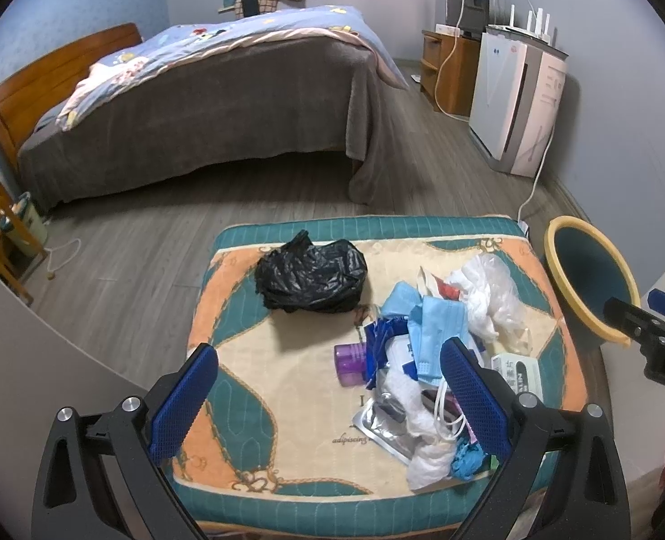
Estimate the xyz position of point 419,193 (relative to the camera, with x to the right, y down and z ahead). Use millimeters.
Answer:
(288, -251, 861)

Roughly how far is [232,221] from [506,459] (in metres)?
0.86

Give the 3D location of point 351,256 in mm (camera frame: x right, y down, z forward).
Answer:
(25, -17, 364)

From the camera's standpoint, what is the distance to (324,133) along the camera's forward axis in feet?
2.31

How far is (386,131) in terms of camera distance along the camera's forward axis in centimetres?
79.8

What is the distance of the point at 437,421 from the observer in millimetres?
214

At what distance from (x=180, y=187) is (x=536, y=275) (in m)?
1.16

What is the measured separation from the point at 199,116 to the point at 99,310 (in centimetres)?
67.4

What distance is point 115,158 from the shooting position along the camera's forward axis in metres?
0.78

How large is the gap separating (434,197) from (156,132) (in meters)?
0.97

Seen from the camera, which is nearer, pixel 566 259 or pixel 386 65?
pixel 566 259

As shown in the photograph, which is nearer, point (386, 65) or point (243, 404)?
point (243, 404)

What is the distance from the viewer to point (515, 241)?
1.282 ft

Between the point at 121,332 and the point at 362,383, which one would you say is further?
the point at 121,332

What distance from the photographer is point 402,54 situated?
235.9 cm

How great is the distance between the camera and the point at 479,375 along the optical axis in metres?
0.08

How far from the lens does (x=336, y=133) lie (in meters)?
0.70
